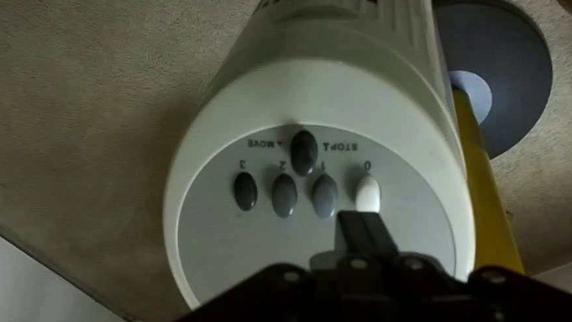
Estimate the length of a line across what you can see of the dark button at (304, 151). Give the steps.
Actual size ≈ 1.8 cm
Endpoints: (304, 130), (304, 176)
Size in the image = 176 - 130 = 46 px
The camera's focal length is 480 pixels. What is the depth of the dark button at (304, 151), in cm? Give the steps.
Distance = focal length * actual size / size in the image = 480 * 1.8 / 46 = 18.8 cm
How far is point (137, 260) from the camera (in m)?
1.387
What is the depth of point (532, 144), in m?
0.946
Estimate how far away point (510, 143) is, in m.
0.917
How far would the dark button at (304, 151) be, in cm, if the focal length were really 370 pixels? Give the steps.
Distance = focal length * actual size / size in the image = 370 * 1.8 / 46 = 14.5 cm
